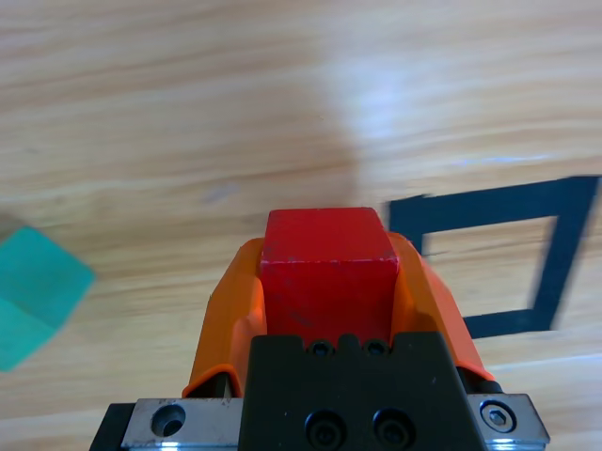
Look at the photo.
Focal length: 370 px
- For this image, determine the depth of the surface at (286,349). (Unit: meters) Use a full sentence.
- The range from the camera to the surface at (286,349) is 0.077 m.
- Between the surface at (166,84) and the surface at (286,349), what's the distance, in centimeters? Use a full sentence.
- The vector from the surface at (166,84) to the surface at (286,349) has a length of 11.7 cm.
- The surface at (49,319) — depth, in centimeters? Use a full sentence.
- Looking through the camera, the surface at (49,319) is about 15.5 cm away.
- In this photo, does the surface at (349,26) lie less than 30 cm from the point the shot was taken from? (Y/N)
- Y.
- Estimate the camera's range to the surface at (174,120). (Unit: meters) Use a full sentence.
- From the lens, the surface at (174,120) is about 0.151 m away.
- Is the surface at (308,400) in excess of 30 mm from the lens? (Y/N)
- Y.
